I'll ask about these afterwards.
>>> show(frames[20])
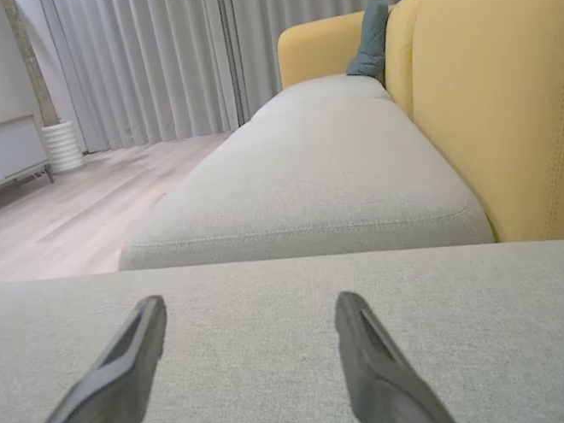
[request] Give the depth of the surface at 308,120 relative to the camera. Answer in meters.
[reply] 1.27 m
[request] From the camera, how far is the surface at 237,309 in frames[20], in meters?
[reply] 0.33 m
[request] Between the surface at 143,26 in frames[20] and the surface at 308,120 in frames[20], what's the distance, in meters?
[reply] 3.05 m
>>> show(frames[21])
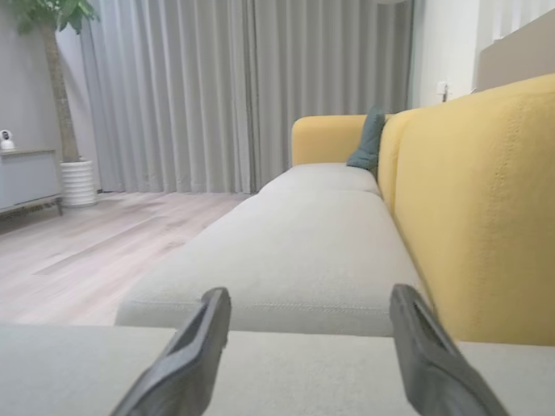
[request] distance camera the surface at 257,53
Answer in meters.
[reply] 3.86 m
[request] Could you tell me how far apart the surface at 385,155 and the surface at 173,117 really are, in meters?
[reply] 2.66 m
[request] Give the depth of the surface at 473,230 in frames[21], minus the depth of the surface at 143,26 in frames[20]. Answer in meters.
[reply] -3.18 m
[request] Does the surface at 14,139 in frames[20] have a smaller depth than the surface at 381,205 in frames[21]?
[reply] nope
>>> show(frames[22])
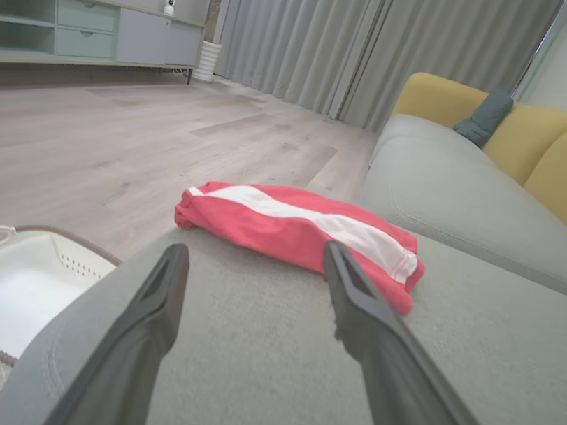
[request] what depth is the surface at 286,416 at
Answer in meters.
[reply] 0.22 m
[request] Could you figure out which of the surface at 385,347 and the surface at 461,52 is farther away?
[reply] the surface at 461,52
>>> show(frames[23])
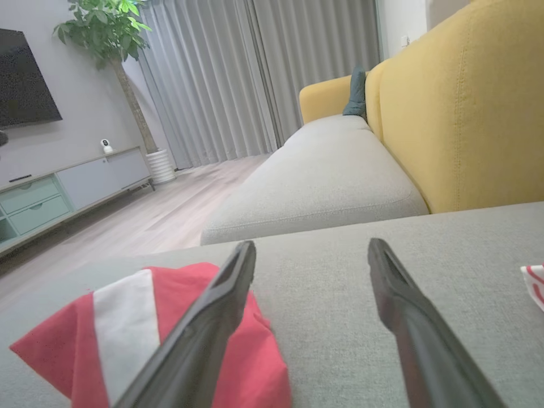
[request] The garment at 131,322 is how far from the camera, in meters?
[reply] 0.19 m
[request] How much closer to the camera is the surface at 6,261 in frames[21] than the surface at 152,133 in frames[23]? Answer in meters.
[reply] 1.89 m
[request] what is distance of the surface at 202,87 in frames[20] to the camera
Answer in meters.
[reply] 3.84 m
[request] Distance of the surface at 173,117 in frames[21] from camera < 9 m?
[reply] yep
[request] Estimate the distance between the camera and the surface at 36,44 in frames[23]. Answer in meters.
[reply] 2.65 m
